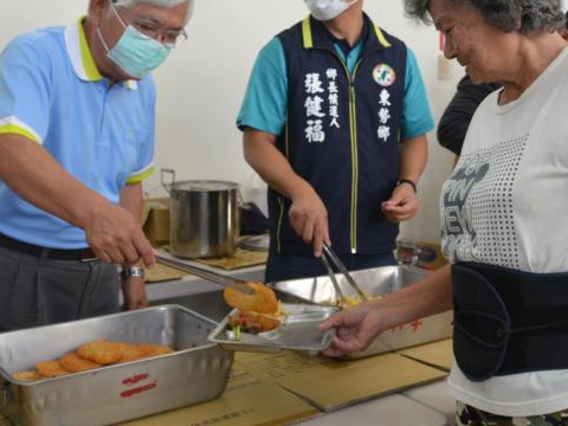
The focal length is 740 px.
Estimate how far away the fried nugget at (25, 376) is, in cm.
126.4
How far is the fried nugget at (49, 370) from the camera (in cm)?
126.6
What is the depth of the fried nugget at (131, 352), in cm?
132.1
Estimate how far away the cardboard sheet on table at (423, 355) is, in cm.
156.4
